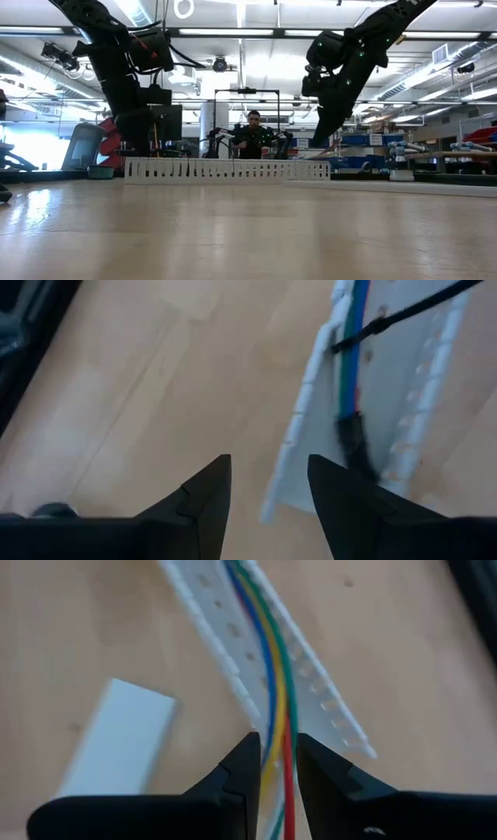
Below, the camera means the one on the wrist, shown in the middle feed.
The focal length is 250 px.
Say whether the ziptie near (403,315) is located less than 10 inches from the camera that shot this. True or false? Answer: True.
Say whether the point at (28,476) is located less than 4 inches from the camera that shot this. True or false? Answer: False.
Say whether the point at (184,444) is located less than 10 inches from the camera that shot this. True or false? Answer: True.
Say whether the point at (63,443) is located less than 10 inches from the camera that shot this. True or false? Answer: True.
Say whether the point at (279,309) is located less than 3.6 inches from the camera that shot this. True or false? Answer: False.
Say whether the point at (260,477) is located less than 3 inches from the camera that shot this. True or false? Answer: False.
